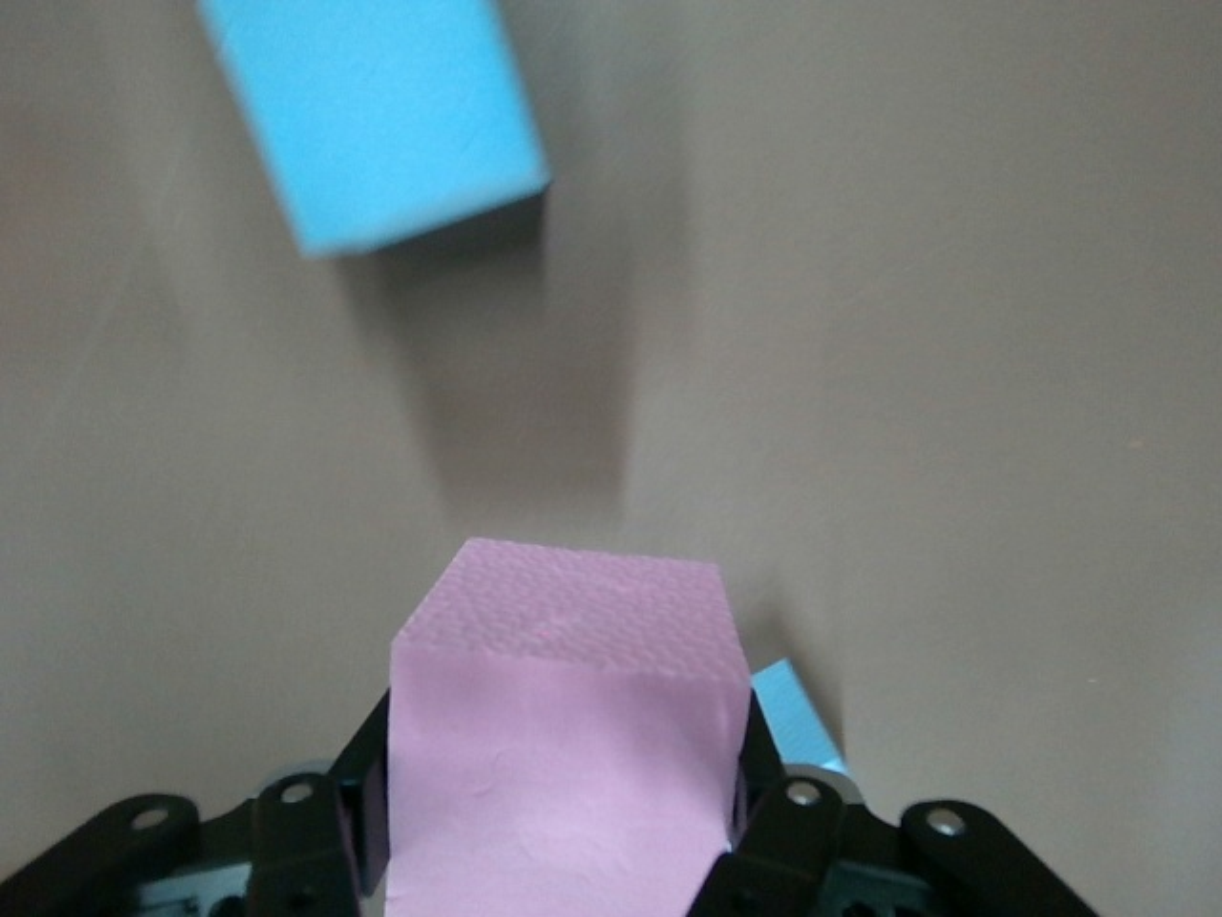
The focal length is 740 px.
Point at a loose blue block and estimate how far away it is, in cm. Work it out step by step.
Pixel: (371, 115)
Edges: (252, 136), (508, 53)
Size in the image = √((508 - 252)² + (136 - 53)²) = 269 px
Real size ≈ 6.3 cm
Distance from the camera = focal length × real size / size in the image = 740 × 6.3 / 269 = 17.3 cm
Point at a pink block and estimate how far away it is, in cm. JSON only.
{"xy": [562, 744], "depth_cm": 12.5}
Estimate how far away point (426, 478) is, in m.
0.259
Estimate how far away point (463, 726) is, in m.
0.124
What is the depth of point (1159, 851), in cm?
32.9
